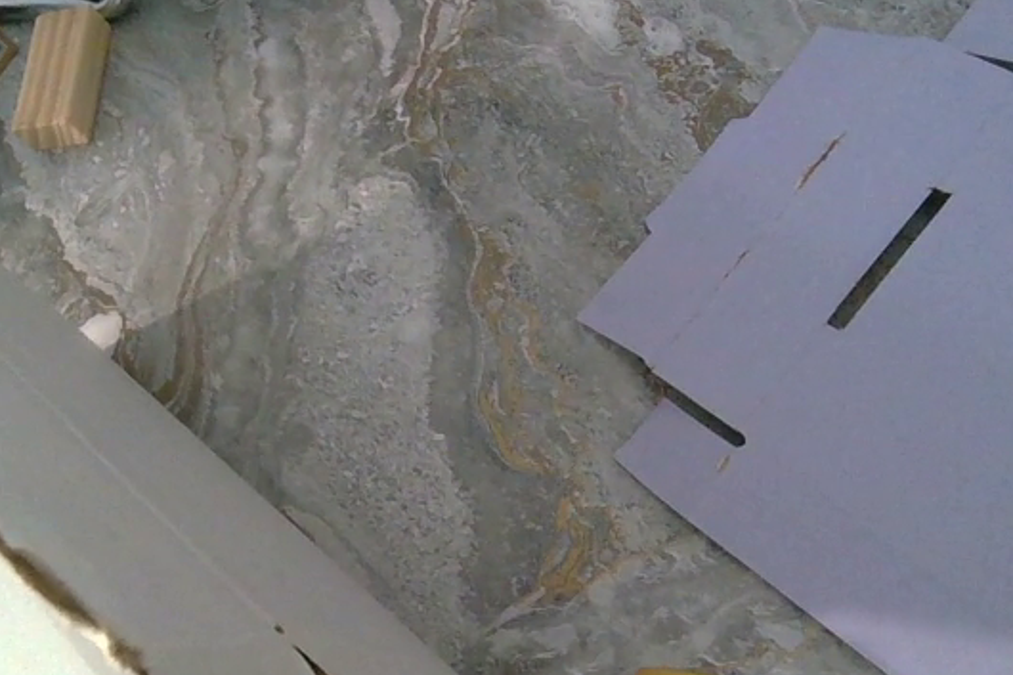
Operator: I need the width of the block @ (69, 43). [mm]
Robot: Approx. 31 mm
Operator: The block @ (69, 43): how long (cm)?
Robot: Approx. 6.2 cm
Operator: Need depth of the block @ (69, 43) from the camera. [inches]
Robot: Approx. 12.4 in
